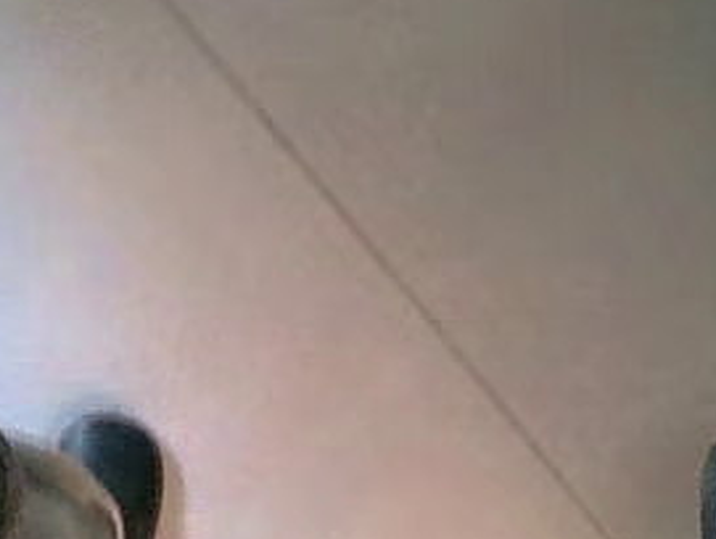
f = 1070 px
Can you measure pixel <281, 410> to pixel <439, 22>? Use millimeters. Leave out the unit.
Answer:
233
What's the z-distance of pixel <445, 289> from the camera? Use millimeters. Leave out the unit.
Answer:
616
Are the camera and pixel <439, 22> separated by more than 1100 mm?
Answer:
No.
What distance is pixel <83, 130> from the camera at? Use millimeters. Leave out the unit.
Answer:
597
